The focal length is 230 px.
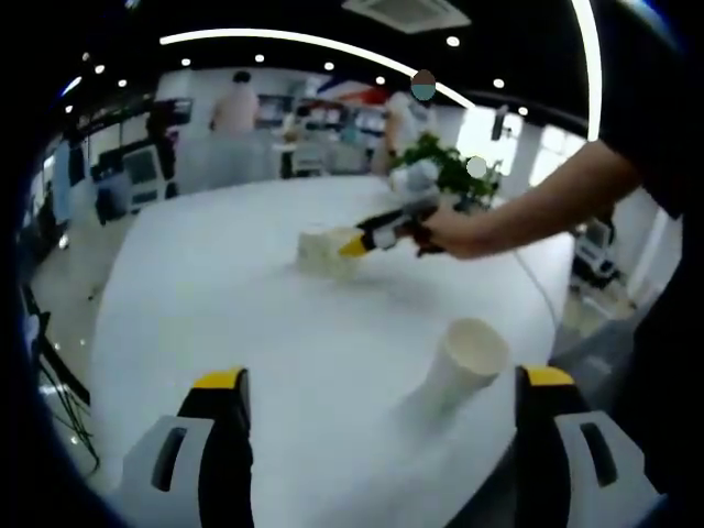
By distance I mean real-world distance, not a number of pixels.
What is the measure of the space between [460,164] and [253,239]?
677mm

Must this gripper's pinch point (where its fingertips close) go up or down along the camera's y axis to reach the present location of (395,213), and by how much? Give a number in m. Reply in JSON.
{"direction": "up", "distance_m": 0.153}

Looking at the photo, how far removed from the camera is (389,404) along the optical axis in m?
0.243

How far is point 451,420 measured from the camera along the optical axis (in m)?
0.230

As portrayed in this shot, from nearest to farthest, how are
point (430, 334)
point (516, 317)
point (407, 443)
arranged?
point (407, 443), point (430, 334), point (516, 317)

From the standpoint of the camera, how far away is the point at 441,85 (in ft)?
12.317

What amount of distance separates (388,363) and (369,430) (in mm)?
100

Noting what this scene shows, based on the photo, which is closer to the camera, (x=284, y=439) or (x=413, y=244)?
(x=284, y=439)

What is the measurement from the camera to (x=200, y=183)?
30.33 inches

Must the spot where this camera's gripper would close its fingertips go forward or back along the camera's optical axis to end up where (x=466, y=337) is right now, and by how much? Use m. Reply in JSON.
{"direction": "forward", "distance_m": 0.090}

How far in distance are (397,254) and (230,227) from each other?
453 mm

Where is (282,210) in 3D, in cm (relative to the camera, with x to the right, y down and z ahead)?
(-29.6, -18.9, 68.0)

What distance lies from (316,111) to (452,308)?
5265 millimetres

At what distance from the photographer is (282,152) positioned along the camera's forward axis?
2.390 m

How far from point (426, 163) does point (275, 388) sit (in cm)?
36.4

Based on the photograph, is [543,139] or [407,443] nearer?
[407,443]

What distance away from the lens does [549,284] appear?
1.916ft

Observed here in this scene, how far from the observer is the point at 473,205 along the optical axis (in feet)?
2.571

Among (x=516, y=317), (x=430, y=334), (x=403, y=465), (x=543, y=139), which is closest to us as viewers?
(x=403, y=465)

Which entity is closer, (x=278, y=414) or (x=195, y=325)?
(x=278, y=414)

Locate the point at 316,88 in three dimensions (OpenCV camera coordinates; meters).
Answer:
(-1.296, -3.938, 3.810)

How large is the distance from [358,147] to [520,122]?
13.017 feet

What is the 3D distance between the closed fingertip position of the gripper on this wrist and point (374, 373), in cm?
17.3

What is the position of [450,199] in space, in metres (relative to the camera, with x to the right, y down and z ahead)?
(0.278, -0.266, 0.818)

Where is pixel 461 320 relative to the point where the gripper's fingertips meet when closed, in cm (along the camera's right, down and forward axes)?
(9.1, 0.1, 10.4)

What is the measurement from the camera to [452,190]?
783mm

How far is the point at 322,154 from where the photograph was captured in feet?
8.502
